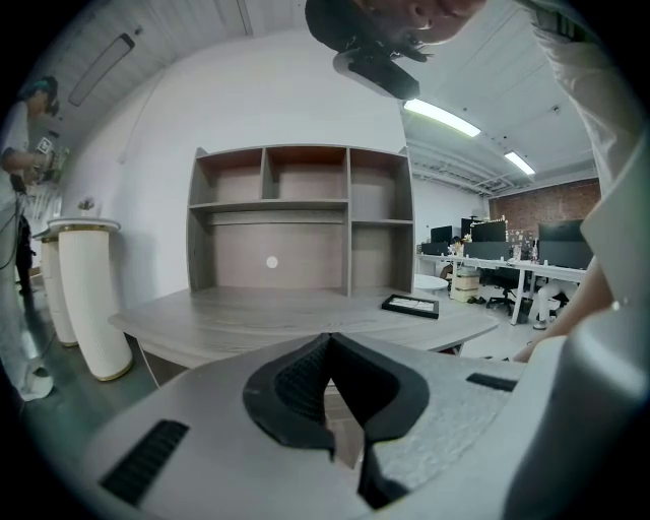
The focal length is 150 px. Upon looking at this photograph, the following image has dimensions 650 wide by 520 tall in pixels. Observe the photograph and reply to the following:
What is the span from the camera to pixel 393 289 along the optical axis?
1.992 feet

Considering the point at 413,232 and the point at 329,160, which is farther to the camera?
the point at 329,160

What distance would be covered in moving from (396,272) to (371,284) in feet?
0.423

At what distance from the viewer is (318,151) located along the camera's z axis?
529 mm

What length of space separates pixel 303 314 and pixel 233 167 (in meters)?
0.700

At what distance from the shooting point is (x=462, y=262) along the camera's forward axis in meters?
2.132

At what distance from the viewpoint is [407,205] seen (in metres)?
0.560

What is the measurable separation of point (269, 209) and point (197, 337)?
0.514 m

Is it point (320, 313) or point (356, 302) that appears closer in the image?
point (320, 313)

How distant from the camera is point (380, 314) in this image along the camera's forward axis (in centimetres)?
38.3

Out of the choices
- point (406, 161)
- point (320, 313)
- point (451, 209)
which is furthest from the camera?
point (451, 209)

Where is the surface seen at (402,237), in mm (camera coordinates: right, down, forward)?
(325, -92, 611)

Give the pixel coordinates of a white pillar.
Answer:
[86,295]

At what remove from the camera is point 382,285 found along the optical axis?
68.2 cm

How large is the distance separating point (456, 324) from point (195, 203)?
0.947 metres

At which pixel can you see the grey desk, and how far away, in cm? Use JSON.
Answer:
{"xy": [274, 310], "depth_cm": 40.7}

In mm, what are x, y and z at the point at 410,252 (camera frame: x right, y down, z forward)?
(335, -25, 563)

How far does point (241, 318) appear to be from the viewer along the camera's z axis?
1.125ft

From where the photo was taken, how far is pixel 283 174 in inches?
24.27
